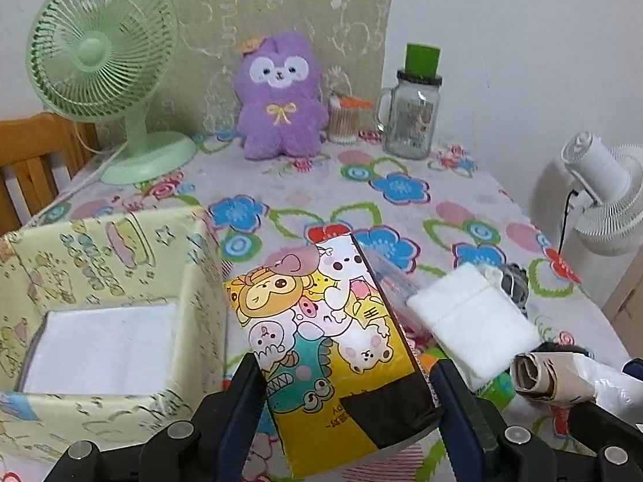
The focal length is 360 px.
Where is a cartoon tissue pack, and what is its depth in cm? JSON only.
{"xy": [347, 385], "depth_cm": 9.8}
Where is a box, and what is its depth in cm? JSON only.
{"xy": [146, 256], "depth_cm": 23.9}
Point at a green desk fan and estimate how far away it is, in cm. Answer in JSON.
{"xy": [104, 36], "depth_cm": 27.4}
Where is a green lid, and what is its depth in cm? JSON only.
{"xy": [421, 62], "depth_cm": 45.7}
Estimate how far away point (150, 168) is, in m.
0.458
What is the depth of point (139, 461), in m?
0.067
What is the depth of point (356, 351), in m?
0.105
